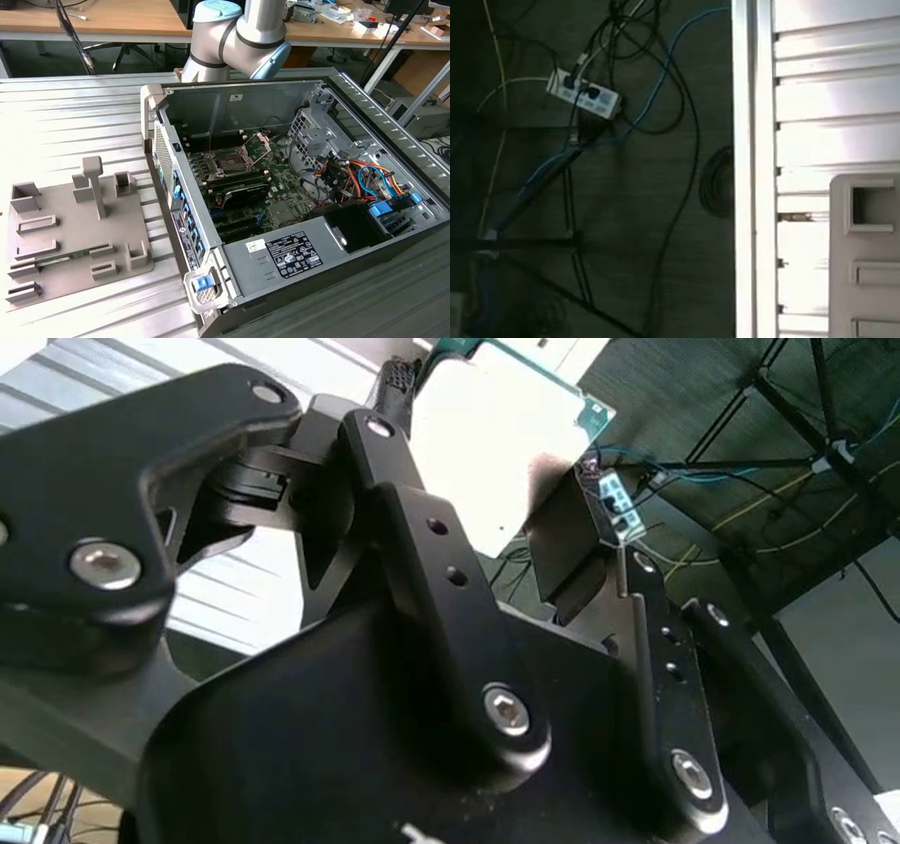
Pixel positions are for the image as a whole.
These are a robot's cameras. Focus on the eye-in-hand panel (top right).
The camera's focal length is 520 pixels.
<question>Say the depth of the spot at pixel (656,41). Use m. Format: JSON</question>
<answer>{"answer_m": 1.353}</answer>
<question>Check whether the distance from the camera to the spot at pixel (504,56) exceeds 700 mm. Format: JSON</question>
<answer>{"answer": true}</answer>
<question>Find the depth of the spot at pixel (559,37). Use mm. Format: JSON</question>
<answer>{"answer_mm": 1444}</answer>
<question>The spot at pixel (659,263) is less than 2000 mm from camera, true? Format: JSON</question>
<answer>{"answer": true}</answer>
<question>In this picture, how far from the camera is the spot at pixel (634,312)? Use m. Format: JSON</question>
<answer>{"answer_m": 1.274}</answer>
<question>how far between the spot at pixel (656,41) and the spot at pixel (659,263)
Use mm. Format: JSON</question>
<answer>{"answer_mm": 567}</answer>
